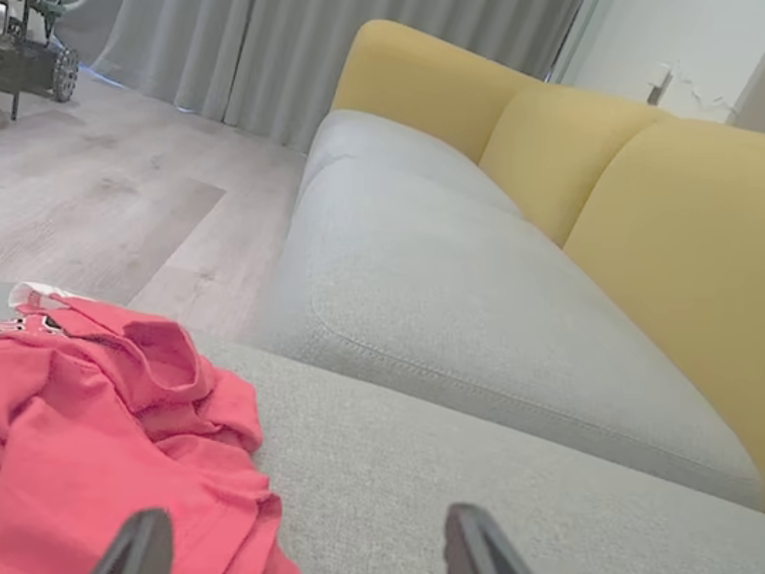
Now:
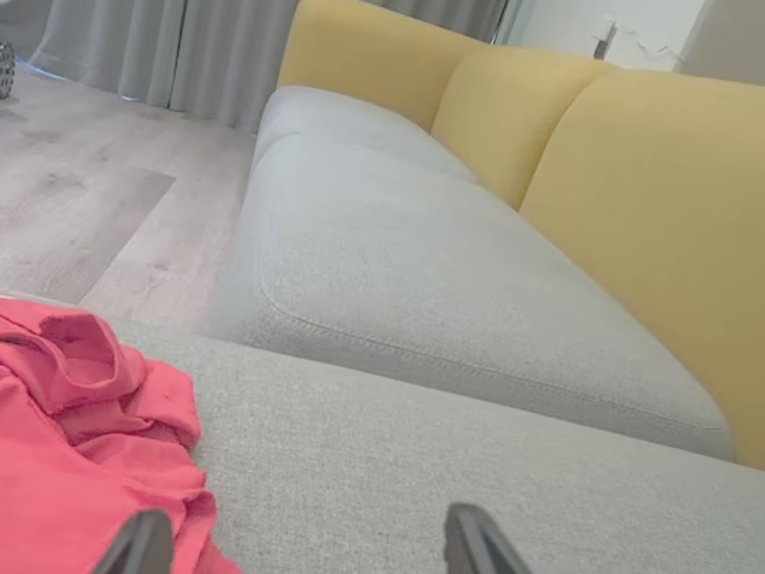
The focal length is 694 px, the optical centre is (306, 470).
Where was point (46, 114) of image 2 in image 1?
[104, 119]
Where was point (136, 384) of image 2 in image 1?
[208, 390]
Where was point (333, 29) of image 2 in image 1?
[390, 57]
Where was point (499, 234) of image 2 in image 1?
[543, 271]
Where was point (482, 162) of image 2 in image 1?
[528, 197]
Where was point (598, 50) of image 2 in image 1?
[652, 96]
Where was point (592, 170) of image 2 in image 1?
[639, 215]
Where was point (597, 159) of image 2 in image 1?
[644, 204]
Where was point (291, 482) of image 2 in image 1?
[343, 494]
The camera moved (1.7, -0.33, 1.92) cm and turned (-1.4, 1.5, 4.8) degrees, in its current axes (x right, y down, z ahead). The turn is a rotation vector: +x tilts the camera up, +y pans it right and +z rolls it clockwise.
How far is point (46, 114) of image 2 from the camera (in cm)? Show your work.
In image 1: (104, 119)
Lens distortion: small
Without the rotation = (104, 119) rotated by (1.4, -1.5, -4.8) degrees = (51, 114)
Disparity in x = 51 - 46 = 5 px, too small to triangulate
Depth by eye ≈ 258.4 cm
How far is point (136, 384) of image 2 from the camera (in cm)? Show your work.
In image 1: (208, 390)
Lens distortion: small
Without the rotation = (208, 390) rotated by (1.4, -1.5, -4.8) degrees = (182, 382)
Disparity in x = 182 - 136 = 46 px
Pixels from centre = 182 - 306 = -124 px
Depth = (focal length × move right - pixels from centre × move ahead) / disparity = (694 × 1.7 - (-124) × 1.92) / 46 = (1179.8 - (-238.08)) / 46 = 1417.88 / 46 = 30.8 cm
